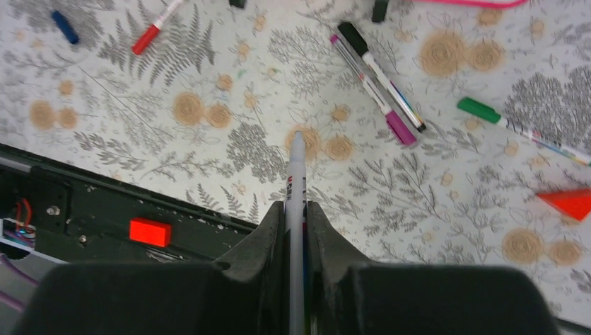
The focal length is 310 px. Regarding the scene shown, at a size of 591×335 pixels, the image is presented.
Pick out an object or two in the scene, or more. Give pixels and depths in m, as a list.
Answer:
- white marker (297,164): 0.152 m
- loose blue cap (64,27): 0.379 m
- green marker (522,130): 0.298 m
- red wedge (568,202): 0.288 m

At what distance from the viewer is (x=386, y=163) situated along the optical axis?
336 millimetres

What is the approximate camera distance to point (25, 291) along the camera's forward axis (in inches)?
17.67

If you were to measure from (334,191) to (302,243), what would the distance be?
25.0 cm

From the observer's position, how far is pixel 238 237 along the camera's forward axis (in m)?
0.380

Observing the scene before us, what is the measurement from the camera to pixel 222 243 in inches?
15.18

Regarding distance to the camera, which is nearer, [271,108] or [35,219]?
[271,108]

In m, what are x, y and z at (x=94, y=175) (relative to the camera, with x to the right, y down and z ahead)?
(-0.274, 0.011, 0.414)

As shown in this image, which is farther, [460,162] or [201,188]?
[201,188]

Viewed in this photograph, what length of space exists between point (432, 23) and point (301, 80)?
0.476 ft

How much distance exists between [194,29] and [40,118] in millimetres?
253

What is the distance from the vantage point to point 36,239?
439mm

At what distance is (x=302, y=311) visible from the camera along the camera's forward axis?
0.092m

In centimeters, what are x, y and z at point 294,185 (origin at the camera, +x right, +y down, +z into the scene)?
(-0.1, 0.8, 14.3)

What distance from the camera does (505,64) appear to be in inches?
11.88

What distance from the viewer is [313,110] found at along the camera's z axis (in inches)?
13.51

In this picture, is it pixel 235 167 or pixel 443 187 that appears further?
pixel 235 167

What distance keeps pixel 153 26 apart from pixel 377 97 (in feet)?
0.880
